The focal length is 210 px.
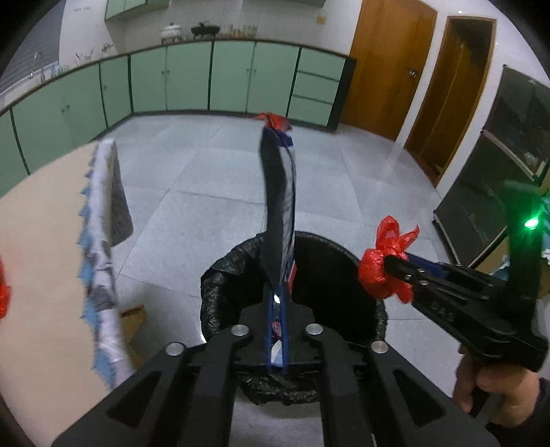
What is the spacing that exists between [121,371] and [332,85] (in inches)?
76.83

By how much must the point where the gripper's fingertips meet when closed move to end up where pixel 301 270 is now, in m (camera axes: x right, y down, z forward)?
(0.063, 0.052, 0.367)

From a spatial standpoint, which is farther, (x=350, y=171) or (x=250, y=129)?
(x=250, y=129)

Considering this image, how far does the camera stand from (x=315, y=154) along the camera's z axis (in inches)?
54.58

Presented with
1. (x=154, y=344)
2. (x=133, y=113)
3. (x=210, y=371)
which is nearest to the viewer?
(x=210, y=371)

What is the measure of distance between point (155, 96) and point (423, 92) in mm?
2857

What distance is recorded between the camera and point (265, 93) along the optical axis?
1.518 metres

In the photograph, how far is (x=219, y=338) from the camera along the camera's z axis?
0.074 m

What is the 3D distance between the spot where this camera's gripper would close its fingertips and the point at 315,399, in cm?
25.2

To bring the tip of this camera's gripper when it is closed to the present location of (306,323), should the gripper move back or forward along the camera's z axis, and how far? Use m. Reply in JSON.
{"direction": "back", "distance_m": 0.042}

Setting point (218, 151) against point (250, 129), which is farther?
point (250, 129)

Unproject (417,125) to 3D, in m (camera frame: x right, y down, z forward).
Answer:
(1.645, -1.256, 1.794)

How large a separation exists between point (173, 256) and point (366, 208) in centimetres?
96.3

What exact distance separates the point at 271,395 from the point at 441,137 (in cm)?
281.9

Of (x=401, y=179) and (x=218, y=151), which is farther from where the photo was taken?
(x=401, y=179)

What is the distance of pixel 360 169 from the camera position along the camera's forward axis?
1.360 metres

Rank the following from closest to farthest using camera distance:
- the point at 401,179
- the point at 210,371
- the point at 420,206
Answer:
the point at 210,371 < the point at 420,206 < the point at 401,179

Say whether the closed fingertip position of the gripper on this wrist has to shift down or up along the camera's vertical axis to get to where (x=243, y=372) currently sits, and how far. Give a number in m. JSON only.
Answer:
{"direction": "down", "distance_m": 0.018}

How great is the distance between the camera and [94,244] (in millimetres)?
127

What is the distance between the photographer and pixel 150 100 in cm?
153.2

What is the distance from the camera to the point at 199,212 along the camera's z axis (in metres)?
0.867

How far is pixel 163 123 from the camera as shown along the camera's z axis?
1.511 metres

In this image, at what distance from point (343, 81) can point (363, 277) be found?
71.12 inches

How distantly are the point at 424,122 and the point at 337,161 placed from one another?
5.143ft

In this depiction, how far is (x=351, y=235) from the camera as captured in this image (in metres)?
0.909

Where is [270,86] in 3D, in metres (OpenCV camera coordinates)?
(-0.042, -1.247, 1.462)

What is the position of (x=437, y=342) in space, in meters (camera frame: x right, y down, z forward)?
(0.665, 0.446, 0.587)
